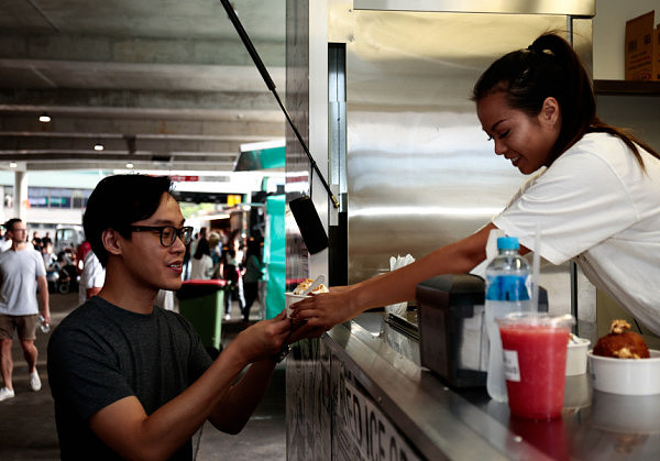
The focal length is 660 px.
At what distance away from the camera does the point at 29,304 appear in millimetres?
6910

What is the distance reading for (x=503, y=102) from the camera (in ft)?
5.81

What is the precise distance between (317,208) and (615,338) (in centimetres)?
205

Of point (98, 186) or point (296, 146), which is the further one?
point (296, 146)

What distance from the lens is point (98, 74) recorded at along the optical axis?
11.7m

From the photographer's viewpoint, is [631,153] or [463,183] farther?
[463,183]

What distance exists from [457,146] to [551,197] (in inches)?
83.5

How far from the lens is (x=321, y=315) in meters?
1.80

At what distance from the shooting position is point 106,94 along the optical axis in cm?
1339

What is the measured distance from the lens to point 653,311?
5.67ft

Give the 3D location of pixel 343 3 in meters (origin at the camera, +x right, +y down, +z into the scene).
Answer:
(0.07, -1.14, 3.34)

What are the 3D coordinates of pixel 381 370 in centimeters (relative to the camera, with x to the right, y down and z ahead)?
(12, 31, 149)

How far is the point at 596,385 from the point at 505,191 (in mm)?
2439

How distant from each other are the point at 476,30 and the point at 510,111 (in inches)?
77.7

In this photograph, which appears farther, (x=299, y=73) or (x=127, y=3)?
(x=127, y=3)

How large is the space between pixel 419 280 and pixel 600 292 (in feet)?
9.59

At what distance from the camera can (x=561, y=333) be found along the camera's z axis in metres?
1.00

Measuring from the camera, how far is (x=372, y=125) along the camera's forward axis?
347 centimetres

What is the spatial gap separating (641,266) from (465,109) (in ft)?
6.62

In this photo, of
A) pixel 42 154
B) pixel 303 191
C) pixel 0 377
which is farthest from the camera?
pixel 42 154

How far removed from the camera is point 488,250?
132 cm

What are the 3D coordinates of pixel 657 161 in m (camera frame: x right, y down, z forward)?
(0.82, -0.17, 1.67)

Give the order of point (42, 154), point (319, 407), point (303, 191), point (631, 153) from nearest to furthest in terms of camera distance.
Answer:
point (631, 153)
point (319, 407)
point (303, 191)
point (42, 154)
